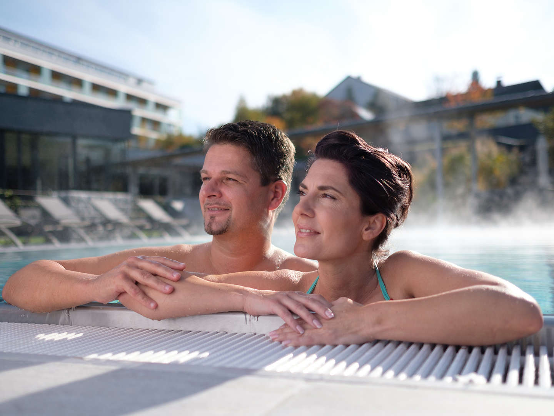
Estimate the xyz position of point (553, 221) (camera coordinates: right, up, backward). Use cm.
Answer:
(708, -35, -1252)

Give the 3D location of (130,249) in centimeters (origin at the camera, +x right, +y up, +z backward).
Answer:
(-82, -23, -275)

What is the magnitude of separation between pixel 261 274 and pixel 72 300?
728mm

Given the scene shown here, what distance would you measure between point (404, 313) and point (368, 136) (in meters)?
15.2

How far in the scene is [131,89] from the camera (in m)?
35.6

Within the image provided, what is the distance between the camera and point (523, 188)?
13.6m

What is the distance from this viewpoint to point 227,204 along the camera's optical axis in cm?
260

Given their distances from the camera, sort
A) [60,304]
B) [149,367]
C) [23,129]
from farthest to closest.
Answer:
[23,129] > [60,304] > [149,367]

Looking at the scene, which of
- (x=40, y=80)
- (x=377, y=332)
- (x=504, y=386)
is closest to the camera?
(x=504, y=386)

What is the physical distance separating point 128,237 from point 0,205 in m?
2.82

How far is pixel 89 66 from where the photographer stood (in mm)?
24859

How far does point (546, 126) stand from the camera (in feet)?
56.8

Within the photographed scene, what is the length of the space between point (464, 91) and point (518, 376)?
22.0 m

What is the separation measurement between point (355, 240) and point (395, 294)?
25cm

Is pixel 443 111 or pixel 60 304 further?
pixel 443 111

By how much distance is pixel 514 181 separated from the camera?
55.1ft

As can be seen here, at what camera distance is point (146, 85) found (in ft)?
125

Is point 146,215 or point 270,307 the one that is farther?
point 146,215

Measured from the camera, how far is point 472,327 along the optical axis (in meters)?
1.30

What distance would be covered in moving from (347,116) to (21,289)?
23.2m

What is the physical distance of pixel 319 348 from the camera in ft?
4.29

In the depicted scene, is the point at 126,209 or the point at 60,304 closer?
the point at 60,304

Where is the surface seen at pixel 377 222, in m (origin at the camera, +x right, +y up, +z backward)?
(0.39, -0.05, -1.90)
